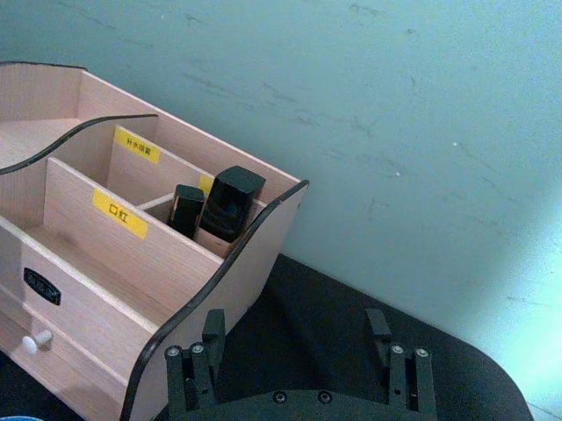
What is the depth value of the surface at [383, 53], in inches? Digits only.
13.5
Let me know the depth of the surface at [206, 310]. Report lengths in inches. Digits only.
8.2
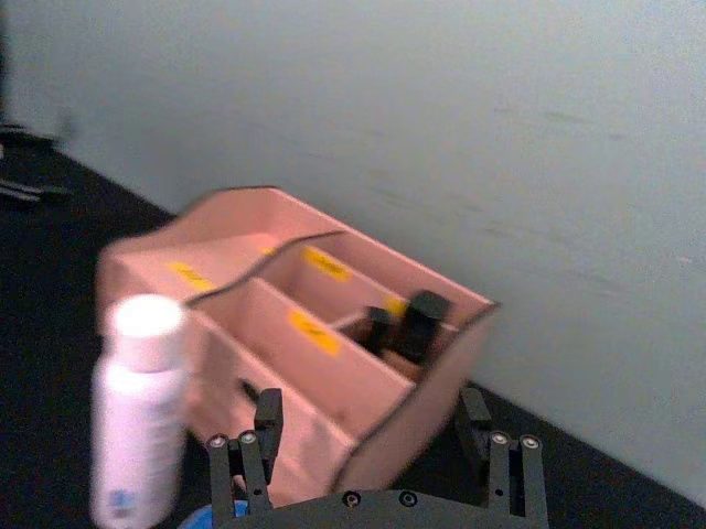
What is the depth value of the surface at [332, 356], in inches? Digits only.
12.5
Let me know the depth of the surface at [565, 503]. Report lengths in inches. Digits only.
14.3
